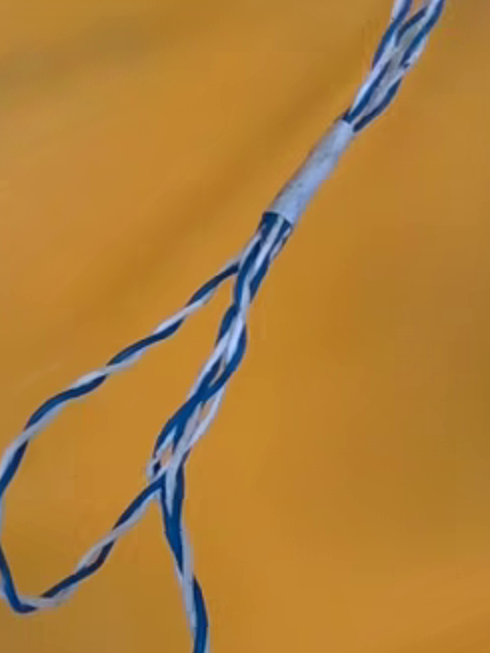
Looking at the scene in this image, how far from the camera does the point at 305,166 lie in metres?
0.152

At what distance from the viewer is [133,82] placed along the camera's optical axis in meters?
0.146

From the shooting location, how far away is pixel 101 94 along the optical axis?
0.481 ft

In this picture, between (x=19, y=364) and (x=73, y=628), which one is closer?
(x=19, y=364)

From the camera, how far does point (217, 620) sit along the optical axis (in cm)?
18.8

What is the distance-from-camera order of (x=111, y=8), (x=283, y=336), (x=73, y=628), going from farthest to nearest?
(x=73, y=628) > (x=283, y=336) > (x=111, y=8)

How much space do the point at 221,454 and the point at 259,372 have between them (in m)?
0.021

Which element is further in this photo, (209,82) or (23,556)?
(23,556)

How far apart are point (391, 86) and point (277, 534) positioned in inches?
3.93

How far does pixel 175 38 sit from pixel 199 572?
0.117 meters

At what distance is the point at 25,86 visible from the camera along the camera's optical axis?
14.6cm

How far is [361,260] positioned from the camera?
15.9 centimetres

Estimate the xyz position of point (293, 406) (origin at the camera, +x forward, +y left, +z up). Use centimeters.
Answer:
(17.0, -1.0, -1.7)

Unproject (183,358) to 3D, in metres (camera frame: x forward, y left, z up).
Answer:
(0.165, 0.013, -0.007)

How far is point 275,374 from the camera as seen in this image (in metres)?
0.167

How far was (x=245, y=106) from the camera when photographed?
0.485 ft

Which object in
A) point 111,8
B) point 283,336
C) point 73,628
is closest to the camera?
point 111,8

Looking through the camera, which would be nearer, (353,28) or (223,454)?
(353,28)

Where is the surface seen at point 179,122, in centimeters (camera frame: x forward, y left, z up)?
(14.9, 1.3, 3.9)

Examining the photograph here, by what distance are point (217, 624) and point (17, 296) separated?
0.091 metres

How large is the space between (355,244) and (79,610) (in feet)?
0.352

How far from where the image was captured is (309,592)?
0.186m

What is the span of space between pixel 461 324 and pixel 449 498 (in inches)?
1.63
